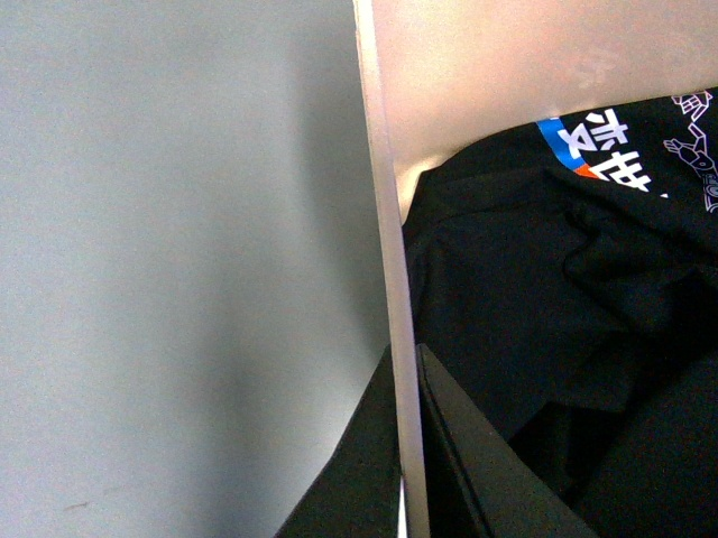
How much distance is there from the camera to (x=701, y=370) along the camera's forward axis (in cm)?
22.0

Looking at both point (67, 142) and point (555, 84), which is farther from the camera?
point (67, 142)

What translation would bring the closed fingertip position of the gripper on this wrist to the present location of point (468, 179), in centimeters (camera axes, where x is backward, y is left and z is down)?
(-14.1, -4.9, -7.0)

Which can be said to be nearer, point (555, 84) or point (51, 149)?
point (555, 84)

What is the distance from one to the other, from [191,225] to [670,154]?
28.5 centimetres

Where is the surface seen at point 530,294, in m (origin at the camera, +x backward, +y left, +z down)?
(-0.236, -0.091, 0.010)

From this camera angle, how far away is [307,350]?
269 mm

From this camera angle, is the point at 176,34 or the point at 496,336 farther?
the point at 176,34

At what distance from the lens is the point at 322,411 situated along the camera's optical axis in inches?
10.35

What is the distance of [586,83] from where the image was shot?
236mm

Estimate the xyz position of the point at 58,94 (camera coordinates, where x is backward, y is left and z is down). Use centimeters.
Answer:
(-29.8, 20.2, -12.2)

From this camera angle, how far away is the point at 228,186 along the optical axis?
29.0cm

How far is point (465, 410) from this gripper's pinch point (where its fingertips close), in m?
0.027

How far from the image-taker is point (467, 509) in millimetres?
63

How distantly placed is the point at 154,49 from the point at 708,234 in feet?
1.173

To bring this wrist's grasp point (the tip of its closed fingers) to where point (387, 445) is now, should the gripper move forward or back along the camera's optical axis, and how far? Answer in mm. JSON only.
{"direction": "back", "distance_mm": 33}

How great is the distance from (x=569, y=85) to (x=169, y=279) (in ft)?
0.838

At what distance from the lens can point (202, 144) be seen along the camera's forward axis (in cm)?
29.5

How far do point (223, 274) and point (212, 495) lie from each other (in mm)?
130

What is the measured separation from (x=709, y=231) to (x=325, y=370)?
0.221 m

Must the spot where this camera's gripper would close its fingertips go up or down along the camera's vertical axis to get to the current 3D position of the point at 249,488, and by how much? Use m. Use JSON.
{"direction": "down", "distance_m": 0.104}

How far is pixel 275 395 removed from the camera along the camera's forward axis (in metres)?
0.265

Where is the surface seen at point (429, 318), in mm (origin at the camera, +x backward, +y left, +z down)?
(-223, -35, 22)

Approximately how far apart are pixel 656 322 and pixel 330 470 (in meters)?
0.226

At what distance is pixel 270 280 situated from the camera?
0.913 ft
